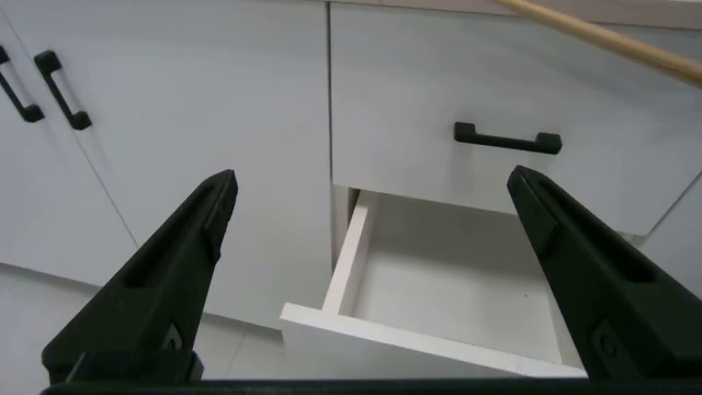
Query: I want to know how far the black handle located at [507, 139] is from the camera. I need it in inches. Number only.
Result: 13.9
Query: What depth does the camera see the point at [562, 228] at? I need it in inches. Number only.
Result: 4.0
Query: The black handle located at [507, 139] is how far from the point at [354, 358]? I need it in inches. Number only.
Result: 10.2
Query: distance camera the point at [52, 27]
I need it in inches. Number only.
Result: 16.0
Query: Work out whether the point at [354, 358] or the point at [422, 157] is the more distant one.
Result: point at [422, 157]
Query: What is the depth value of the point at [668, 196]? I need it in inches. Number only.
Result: 14.8
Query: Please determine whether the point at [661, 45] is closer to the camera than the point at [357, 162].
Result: Yes
